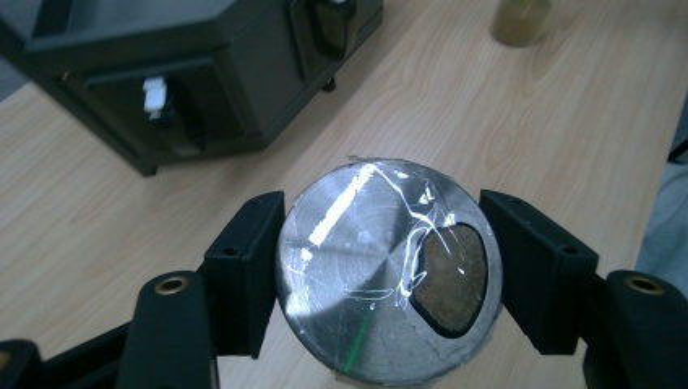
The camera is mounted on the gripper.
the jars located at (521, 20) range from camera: 48.9 centimetres
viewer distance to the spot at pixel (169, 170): 42.0 centimetres
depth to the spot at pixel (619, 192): 38.6 centimetres
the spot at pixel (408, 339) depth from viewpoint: 7.2 centimetres
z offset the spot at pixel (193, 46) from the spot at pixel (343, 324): 23.8 centimetres
